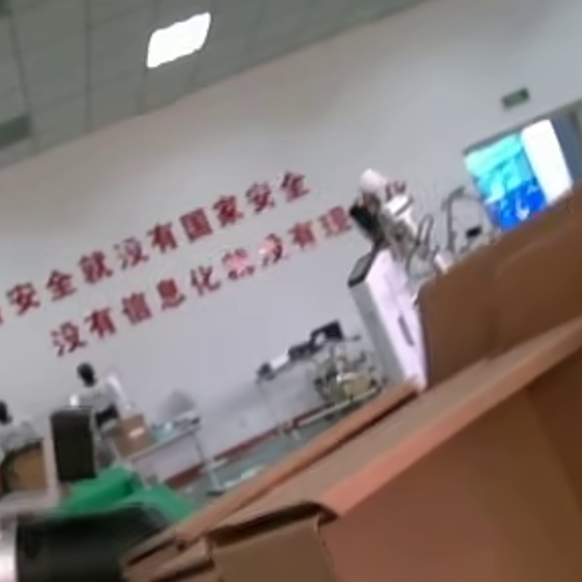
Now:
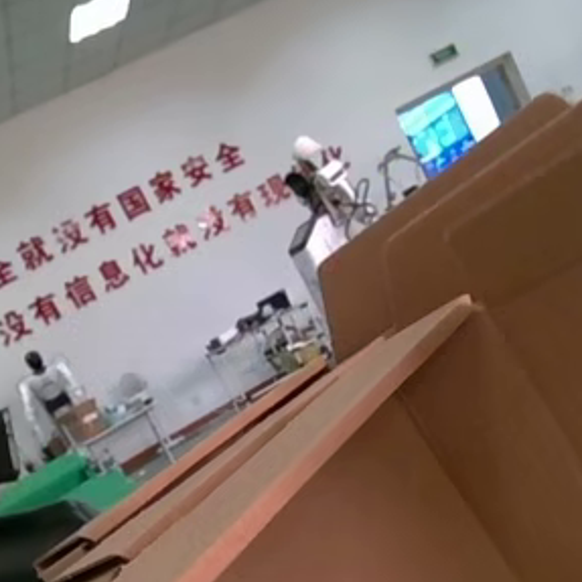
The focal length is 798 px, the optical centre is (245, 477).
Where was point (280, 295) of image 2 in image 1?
[334, 325]
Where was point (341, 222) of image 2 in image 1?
[402, 257]
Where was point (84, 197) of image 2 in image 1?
[147, 216]
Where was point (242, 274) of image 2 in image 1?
[297, 302]
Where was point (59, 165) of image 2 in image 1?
[127, 184]
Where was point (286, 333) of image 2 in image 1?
[337, 364]
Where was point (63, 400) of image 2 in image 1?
[112, 413]
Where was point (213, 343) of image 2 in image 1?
[264, 368]
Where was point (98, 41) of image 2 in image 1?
[174, 67]
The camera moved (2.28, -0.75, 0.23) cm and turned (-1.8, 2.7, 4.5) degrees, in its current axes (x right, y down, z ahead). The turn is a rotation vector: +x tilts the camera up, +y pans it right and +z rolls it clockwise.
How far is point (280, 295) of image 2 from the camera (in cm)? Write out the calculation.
Match in image 1: (334, 325)
Lens distortion: small
With the camera's turn undone = (334, 325) rotated by (1.8, -2.7, -4.5) degrees = (283, 294)
Disparity in x = 283 - 280 = 3 px, too small to triangulate
Depth ≈ 639.9 cm
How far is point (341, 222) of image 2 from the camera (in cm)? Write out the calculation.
Match in image 1: (402, 257)
Lens distortion: small
With the camera's turn undone = (402, 257) rotated by (1.8, -2.7, -4.5) degrees = (346, 221)
Disparity in x = 346 - 341 = 5 px, too small to triangulate
Depth ≈ 400.4 cm
